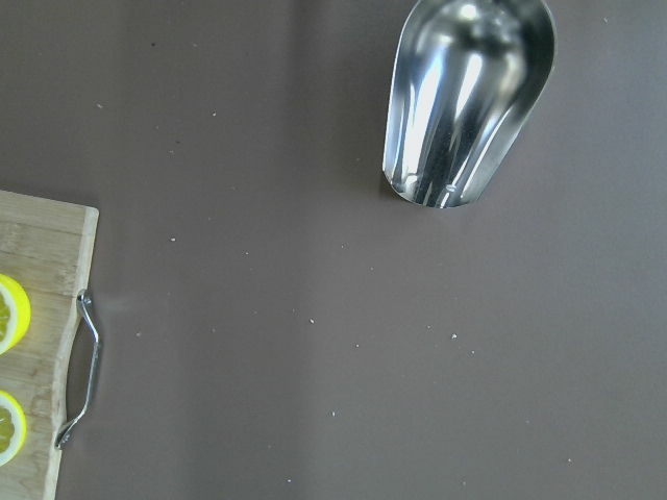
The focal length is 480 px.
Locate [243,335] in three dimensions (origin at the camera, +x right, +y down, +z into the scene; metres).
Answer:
(-0.067, 0.064, 0.353)

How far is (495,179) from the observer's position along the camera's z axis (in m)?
0.342

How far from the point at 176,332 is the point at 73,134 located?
0.541ft

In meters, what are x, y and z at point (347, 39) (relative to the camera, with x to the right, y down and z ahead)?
(0.009, -0.150, 0.345)

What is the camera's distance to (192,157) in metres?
0.352

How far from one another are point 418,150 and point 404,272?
86 mm

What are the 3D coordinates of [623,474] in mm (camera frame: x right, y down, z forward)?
(206, 162, 342)

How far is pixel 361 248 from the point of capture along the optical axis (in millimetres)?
348

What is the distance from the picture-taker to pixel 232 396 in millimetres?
354

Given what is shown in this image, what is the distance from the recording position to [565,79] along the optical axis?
33.8cm

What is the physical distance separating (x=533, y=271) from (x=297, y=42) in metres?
0.235

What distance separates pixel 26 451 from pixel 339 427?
0.745 feet

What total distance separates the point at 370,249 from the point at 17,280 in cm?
25.3

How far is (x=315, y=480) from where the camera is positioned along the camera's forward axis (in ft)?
1.157

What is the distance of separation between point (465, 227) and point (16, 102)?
1.126 feet

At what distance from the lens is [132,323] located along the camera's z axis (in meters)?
0.356

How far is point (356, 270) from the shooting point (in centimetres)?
34.8

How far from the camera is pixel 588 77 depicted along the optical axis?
33.8 cm
